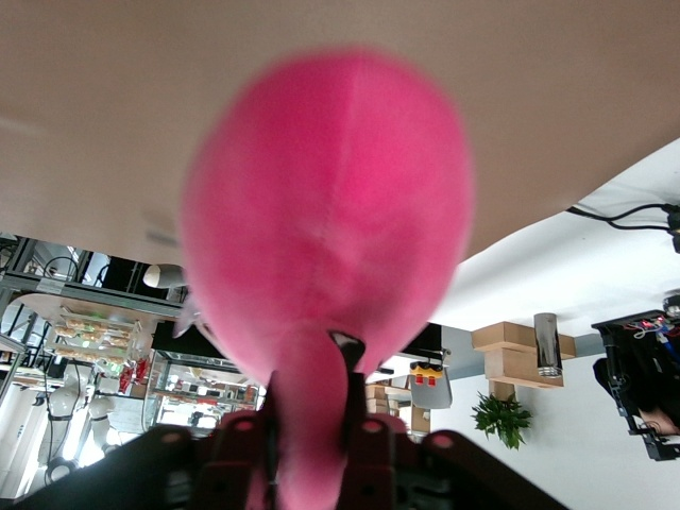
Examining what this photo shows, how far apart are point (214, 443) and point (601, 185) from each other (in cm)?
65.4

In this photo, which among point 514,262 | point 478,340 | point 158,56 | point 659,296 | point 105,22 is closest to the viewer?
point 105,22

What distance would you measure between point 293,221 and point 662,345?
4.356 ft

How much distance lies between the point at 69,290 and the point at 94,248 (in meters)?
0.573

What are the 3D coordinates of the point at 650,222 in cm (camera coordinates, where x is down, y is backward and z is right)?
(-6.1, -67.3, 50.7)

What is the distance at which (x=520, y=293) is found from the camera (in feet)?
3.404

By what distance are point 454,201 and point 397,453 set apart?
0.404 ft

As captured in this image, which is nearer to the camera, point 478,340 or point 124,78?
point 124,78

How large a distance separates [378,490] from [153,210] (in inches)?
31.86

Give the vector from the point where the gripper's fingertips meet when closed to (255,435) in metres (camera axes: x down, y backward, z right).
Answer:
(-0.011, 0.045, -0.015)

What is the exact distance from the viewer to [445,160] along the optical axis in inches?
7.73

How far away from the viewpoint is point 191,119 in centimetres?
54.7

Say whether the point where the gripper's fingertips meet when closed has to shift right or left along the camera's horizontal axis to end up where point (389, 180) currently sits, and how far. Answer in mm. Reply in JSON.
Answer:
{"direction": "right", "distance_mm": 30}

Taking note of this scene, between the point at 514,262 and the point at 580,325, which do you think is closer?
the point at 514,262

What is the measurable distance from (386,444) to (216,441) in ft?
0.154

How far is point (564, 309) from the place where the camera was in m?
1.107

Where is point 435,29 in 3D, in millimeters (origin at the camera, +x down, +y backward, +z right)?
(-224, -398, 90)

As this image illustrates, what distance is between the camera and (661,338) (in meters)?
1.123

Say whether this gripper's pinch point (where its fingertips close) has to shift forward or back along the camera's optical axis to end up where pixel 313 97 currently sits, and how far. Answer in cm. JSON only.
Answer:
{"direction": "forward", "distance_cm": 2.4}

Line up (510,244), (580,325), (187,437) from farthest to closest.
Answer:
(580,325) → (510,244) → (187,437)

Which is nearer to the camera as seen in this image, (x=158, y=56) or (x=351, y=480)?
(x=351, y=480)

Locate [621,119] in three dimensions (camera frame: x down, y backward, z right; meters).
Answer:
(-0.164, -0.477, 0.325)

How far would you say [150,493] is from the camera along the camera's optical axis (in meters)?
0.105

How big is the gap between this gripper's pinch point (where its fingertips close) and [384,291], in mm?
56

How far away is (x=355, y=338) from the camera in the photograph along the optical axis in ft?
0.528

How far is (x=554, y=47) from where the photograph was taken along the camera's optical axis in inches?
15.79

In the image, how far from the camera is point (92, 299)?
1.425 metres
